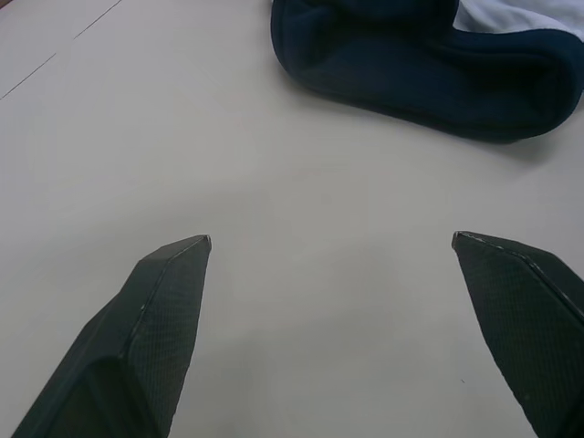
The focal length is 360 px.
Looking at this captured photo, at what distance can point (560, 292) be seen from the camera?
2.48 inches

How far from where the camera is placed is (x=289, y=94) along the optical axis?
8.58 inches

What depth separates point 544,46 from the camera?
0.150 meters

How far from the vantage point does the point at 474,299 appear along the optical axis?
0.092m

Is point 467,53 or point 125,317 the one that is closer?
point 125,317

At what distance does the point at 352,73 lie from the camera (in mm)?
196

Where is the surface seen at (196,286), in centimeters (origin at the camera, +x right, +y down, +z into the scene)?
(-2.4, 1.7, 9.1)

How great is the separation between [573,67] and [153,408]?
0.629 feet

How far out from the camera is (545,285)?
0.066m

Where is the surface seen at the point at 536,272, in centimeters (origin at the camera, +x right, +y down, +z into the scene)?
(4.7, 1.0, 6.8)

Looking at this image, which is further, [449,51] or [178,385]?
[449,51]

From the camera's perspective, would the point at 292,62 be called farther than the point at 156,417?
Yes

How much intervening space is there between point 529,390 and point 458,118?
0.474ft

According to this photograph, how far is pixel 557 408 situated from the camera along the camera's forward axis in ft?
0.206

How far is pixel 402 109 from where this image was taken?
0.193 m

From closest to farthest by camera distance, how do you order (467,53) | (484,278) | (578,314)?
(578,314), (484,278), (467,53)

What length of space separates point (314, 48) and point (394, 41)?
0.142ft

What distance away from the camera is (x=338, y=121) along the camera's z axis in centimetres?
20.5

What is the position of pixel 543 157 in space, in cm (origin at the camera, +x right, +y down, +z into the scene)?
(12.8, -3.2, 18.0)

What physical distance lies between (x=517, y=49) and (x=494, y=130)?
0.119 feet

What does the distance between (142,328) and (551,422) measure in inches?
2.93

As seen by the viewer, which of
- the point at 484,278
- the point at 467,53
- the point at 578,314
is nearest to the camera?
the point at 578,314

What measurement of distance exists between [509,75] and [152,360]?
0.187 metres
